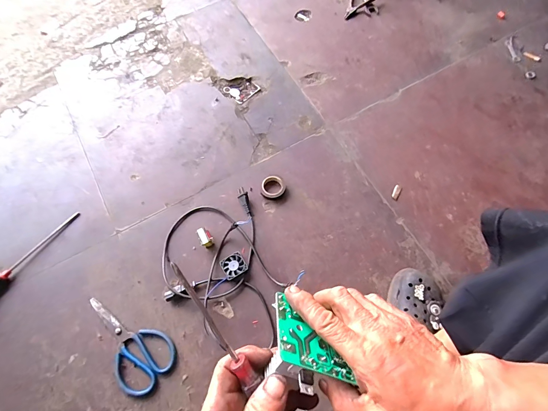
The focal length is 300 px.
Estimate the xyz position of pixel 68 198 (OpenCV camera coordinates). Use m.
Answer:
(-0.512, -0.016, 0.742)

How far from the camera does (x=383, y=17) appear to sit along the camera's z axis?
932 millimetres

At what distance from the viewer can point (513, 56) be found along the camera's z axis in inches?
34.51

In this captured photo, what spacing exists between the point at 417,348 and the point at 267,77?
2.637ft

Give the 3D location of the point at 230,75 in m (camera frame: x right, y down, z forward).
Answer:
(-0.128, -0.382, 0.873)

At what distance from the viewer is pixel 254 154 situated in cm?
77.6

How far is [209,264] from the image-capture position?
66.9cm

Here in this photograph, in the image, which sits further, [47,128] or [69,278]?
[47,128]

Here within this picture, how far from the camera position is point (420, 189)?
2.396 ft

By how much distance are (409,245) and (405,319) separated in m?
0.471

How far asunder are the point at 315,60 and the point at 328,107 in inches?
6.73

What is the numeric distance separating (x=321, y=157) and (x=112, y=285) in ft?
1.890

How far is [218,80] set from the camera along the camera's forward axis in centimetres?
86.5

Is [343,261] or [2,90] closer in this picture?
[343,261]

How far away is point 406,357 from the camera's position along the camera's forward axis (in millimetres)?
225

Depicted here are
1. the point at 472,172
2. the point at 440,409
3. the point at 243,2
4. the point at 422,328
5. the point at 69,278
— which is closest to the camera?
the point at 440,409

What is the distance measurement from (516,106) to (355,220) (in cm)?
56.8

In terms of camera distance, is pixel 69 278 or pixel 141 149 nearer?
pixel 69 278

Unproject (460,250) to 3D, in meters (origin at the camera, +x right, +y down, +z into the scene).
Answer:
(0.426, 0.102, 0.680)

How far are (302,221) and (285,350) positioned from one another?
1.606 feet

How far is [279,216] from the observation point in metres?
0.716

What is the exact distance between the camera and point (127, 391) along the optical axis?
1.878 feet

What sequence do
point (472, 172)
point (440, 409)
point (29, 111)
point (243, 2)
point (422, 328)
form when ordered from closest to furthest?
point (440, 409) → point (422, 328) → point (472, 172) → point (29, 111) → point (243, 2)
